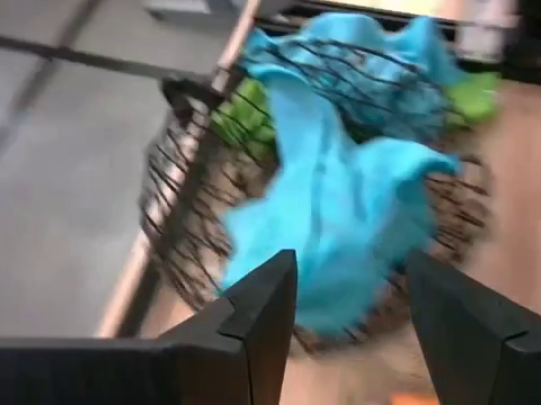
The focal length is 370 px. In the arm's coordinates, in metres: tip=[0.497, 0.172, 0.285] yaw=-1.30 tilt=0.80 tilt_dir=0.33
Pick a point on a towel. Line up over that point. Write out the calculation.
Towel: at (348, 321)
Where the gripper would land: (352, 346)
Gap right in the image ≈ -0.003 m
Gap up in the image ≈ 0.013 m
Image right, in the arm's axes = (cos(yaw), sin(yaw)) = (cos(-1.30), sin(-1.30)) = (0.267, -0.964)
Image up, in the arm's axes = (-sin(yaw), cos(yaw)) = (0.964, 0.267)
Move = gap right × image right + gap up × image up = -0.003 × (0.267, -0.964) + 0.013 × (0.964, 0.267) = (0.012, 0.006) m
New position = tip + move = (0.497, 0.172) + (0.012, 0.006) = (0.509, 0.178) m
Length of the move = √(0.012² + 0.006²) = 0.013 m
Already lined up (within 0.02 m)? 0.013 < 0.02, so yes
